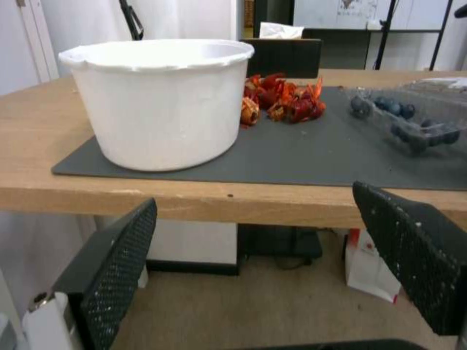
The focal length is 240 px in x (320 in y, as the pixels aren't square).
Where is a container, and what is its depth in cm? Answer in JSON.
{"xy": [163, 98], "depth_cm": 22.2}
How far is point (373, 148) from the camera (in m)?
0.319
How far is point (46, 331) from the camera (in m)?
0.061
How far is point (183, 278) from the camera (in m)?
1.166
